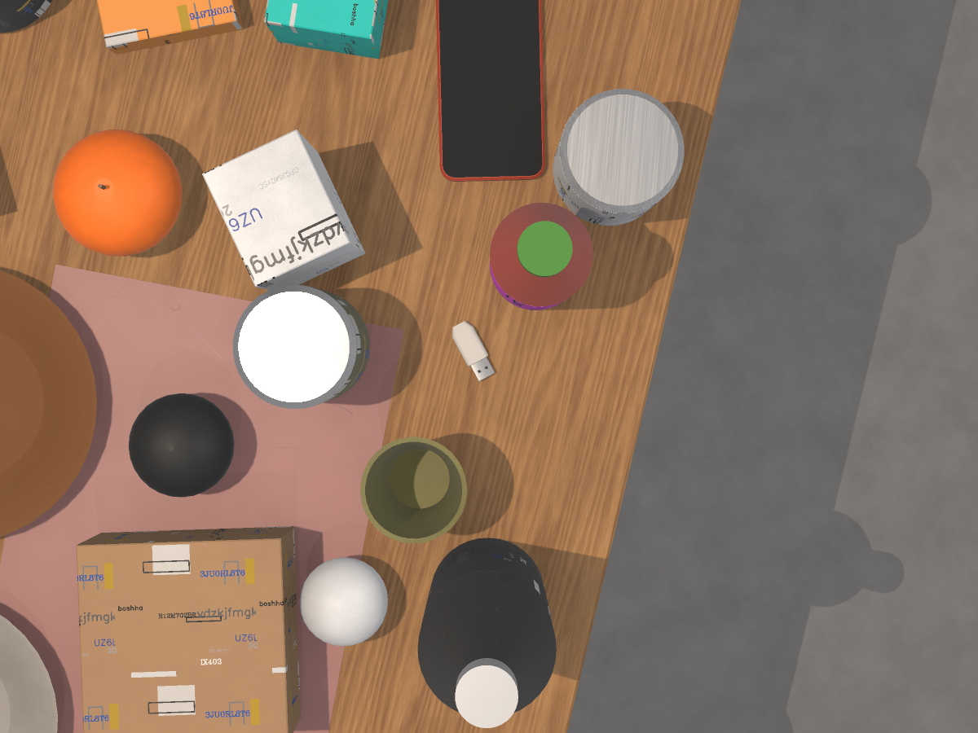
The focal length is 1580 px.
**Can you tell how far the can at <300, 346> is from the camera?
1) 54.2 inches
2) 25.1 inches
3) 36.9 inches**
3

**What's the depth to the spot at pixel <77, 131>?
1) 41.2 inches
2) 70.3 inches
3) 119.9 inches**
1

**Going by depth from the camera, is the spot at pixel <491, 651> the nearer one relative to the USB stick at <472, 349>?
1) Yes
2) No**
1

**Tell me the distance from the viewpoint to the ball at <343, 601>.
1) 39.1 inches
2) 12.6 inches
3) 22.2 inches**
1

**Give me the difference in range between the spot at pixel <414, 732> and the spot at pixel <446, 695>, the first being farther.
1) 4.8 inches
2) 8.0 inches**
2

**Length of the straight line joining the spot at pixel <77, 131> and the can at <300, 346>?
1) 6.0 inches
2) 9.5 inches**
2

